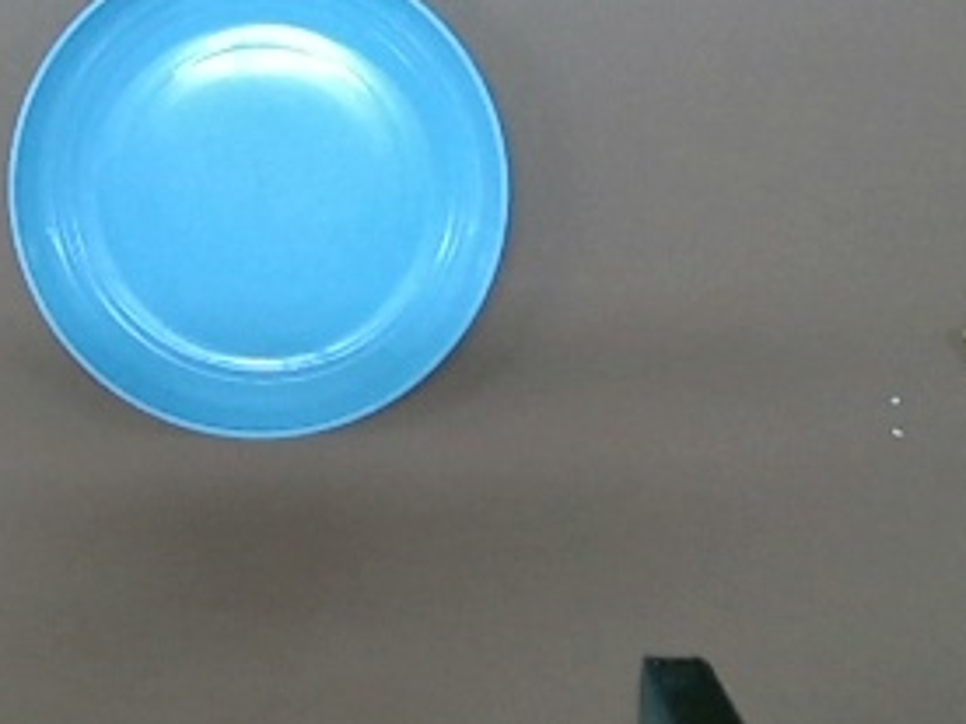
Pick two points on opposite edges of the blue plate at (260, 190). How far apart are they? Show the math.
Real size ≈ 19.7 cm
Edge pixels: (8, 190), (509, 190)
Size in the image = 509 - 8 = 501 px
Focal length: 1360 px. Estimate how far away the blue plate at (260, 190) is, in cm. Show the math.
Depth = focal length · real size / size in the image = 1360 · 19.7 / 501 = 53.5 cm
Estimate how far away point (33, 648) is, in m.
0.58
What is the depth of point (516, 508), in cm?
57.0
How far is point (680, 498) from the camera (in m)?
0.57
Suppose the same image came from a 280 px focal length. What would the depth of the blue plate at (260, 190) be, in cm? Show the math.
Depth = focal length · real size / size in the image = 280 · 19.7 / 501 = 11.0 cm
